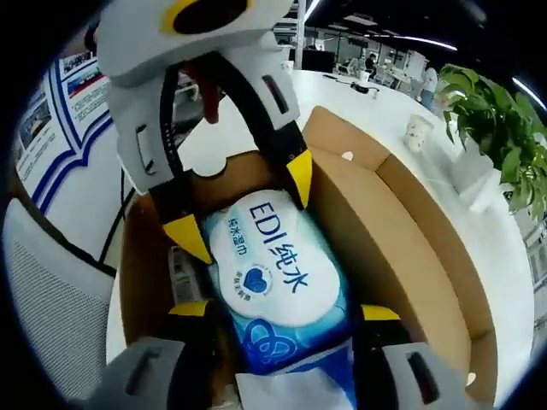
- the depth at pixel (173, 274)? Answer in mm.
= 134
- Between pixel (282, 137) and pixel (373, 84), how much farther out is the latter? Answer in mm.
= 734
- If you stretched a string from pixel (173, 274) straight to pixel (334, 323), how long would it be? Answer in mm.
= 136
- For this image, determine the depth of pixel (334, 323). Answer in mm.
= 97
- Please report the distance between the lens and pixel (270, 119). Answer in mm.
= 96
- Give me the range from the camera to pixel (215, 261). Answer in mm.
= 120
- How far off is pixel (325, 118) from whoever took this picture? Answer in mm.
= 138
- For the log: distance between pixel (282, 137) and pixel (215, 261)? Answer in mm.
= 96
